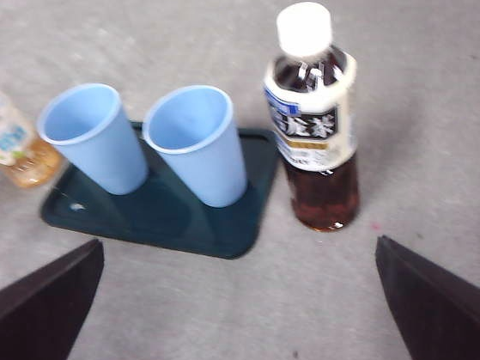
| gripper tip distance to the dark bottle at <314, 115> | 14.4 cm |
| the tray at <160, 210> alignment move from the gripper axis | left 8.7 cm / down 13.5 cm |
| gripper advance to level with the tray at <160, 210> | 26.9 cm |
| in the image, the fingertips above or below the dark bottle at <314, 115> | below |
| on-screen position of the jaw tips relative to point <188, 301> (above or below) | above |
